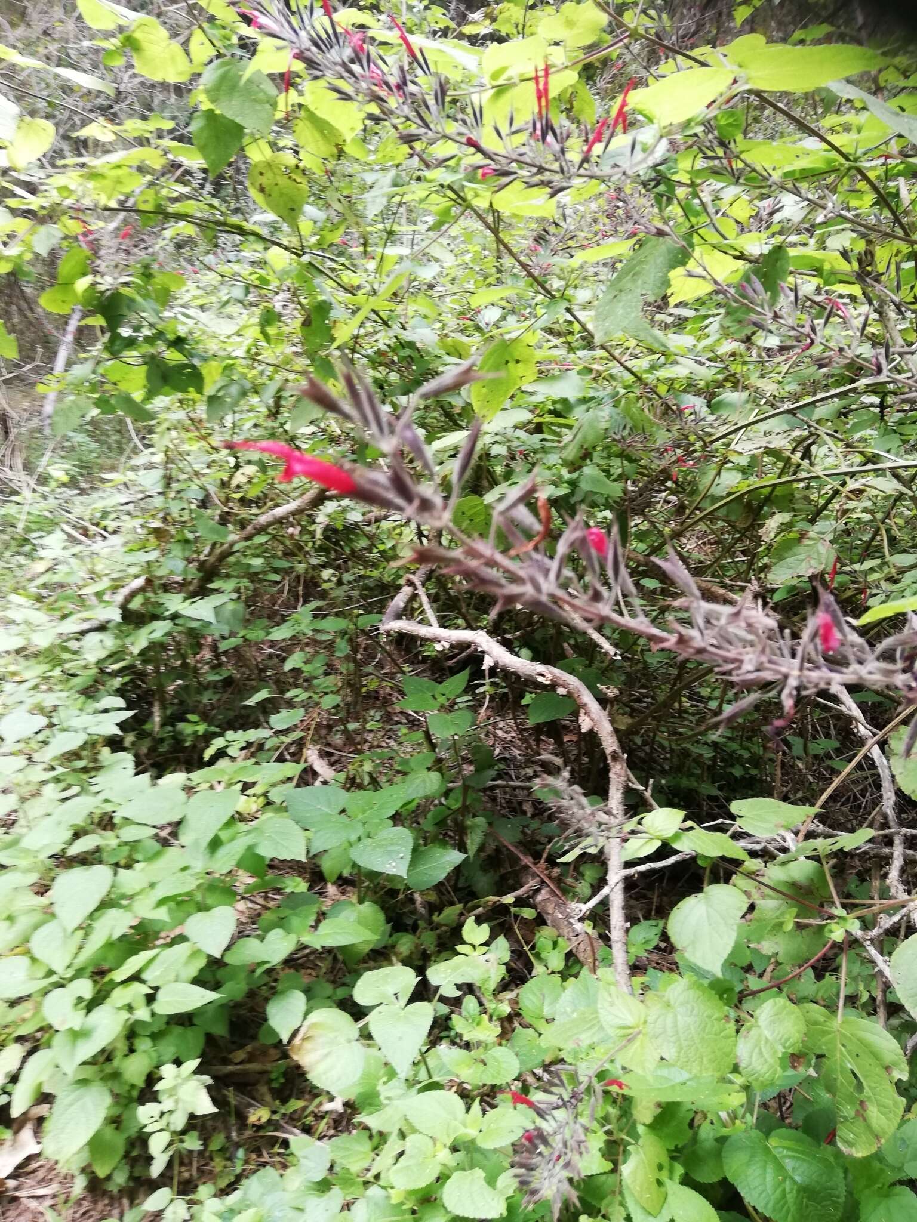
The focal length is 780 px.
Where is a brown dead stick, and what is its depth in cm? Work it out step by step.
Location: (565, 923)
Edge pixels: (526, 872), (596, 965)
Size in pixels = √((596 - 526)² + (965 - 872)²) = 116 px
Physical size ≈ 13.6 cm
Depth = focal length × physical size / size in pixels = 780 × 13.6 / 116 = 91.4 cm
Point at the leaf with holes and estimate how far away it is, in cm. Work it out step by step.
Location: (858, 1077)
Edge pixels: (829, 1011), (878, 1148)
Size in pixels = √((878 - 829)² + (1148 - 1011)²) = 145 px
Physical size ≈ 9.5 cm
Depth = focal length × physical size / size in pixels = 780 × 9.5 / 145 = 51.1 cm
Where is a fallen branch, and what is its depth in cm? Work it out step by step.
Location: (587, 722)
Edge pixels: (411, 587), (627, 990)
Size in pixels = √((627 - 411)² + (990 - 587)²) = 457 px
Physical size ≈ 41.6 cm
Depth = focal length × physical size / size in pixels = 780 × 41.6 / 457 = 71.0 cm
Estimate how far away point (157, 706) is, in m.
1.267
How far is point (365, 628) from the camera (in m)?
1.284
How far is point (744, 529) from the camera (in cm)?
97.5
